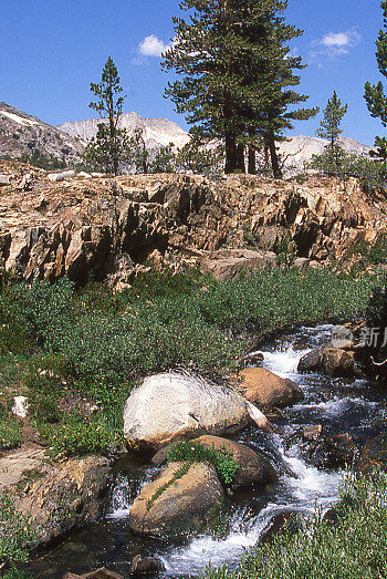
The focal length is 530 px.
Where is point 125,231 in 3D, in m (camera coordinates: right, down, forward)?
(-2.68, -2.24, 21.47)

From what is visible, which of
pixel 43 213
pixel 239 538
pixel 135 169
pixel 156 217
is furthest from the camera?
pixel 135 169

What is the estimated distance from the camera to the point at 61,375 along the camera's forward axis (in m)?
13.4

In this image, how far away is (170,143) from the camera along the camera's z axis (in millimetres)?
28840

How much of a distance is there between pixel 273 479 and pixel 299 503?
1.06m

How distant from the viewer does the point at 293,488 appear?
34.0 ft

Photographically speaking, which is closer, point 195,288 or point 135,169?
point 195,288

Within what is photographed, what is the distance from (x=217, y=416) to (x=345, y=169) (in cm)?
2710

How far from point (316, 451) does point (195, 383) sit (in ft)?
10.8

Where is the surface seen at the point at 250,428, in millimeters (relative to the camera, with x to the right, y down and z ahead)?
(1402, 3429, 12834)

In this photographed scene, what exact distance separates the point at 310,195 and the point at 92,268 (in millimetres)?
15393

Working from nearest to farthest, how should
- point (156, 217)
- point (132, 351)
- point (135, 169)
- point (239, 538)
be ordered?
point (239, 538)
point (132, 351)
point (156, 217)
point (135, 169)

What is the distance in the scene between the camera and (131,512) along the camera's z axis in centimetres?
927

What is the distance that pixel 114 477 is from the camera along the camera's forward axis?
412 inches

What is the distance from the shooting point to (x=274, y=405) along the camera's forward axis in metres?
14.3

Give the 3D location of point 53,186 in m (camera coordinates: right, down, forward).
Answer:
(-5.53, -4.03, 21.77)

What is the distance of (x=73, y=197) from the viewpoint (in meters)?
20.7

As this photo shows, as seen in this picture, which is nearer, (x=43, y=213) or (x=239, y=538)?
(x=239, y=538)

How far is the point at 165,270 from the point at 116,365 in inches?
389

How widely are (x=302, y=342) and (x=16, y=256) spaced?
1009cm

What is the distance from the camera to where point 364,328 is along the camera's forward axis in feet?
60.3

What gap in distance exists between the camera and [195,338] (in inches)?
560

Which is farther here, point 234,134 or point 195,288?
point 234,134
